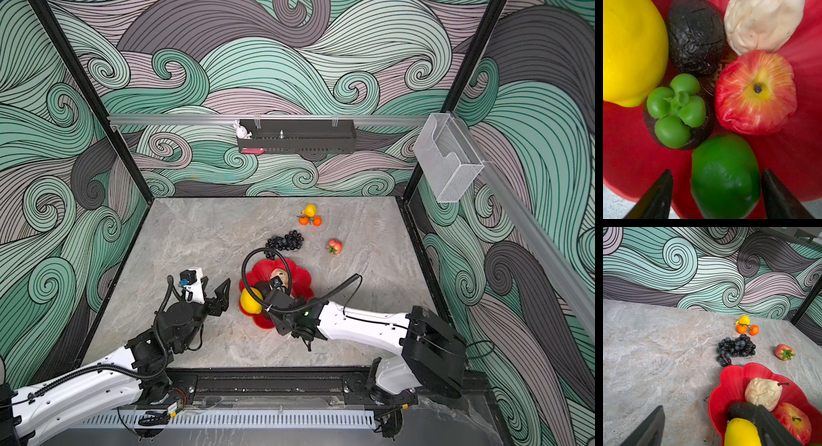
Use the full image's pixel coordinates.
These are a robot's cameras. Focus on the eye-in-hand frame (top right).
Determine the displacement, expressed in the gripper frame, that brings the fingertips to the pear at (762, 12). (Unit: centimeters) Reply in plain English.
To get to the pear at (762, 12): 3.1cm to the right, 9.2cm up and 4.8cm forward.
what in-plane offset gets the end effector aligned with the apple at (754, 93) in the wrist cam view
(Unit: centimeters) Reply in plain English.
Needs 2.7cm to the right and 4.5cm up to point at the apple at (754, 93).
Figure out whether the avocado at (694, 34) lies left or right of the hand. Reply in plain English.
Left!
To reach the big lemon at (611, 36), how far do I go left or right, up or down, forward or back (centimeters)? Reply in plain English.
Roughly 6.4cm to the left, 7.9cm up and 3.0cm forward.
